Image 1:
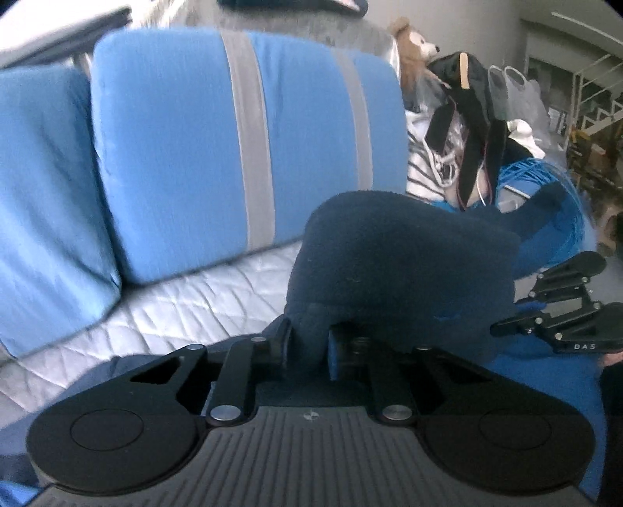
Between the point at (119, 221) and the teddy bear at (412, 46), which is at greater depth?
the teddy bear at (412, 46)
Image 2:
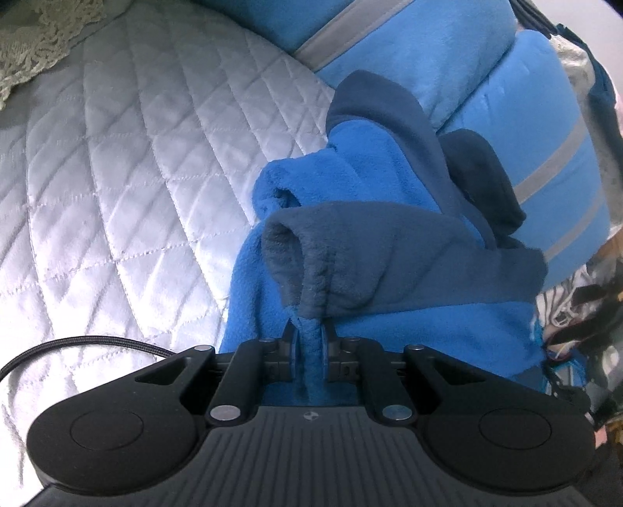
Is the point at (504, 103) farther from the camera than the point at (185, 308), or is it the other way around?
the point at (504, 103)
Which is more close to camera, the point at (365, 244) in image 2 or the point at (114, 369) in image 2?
the point at (114, 369) in image 2
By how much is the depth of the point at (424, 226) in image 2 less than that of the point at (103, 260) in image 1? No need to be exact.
7 centimeters
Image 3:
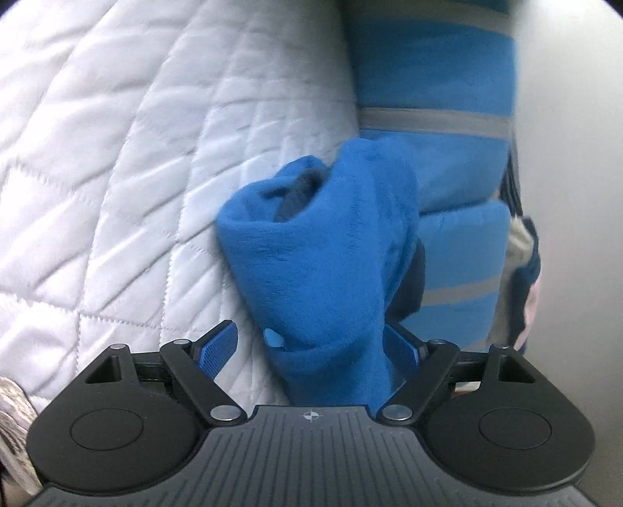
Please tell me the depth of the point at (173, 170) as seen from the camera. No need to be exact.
12 centimeters
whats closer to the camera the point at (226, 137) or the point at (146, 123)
the point at (146, 123)
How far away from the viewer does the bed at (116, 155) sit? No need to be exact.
9 centimeters
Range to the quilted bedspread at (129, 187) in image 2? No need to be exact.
14 centimeters
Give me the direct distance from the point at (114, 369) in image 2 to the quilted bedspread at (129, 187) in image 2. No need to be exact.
10 centimeters
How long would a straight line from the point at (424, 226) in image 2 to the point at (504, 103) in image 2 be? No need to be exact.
31 centimeters
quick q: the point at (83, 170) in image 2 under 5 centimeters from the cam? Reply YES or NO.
NO
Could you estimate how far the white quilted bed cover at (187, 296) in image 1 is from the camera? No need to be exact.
33 centimeters
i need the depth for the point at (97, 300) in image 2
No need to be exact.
11 centimeters
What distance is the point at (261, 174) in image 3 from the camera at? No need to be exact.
19 centimeters
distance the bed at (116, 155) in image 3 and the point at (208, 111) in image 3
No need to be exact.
6 centimeters
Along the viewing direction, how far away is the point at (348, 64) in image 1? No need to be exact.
44 centimeters
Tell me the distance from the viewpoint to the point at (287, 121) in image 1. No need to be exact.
37 centimeters
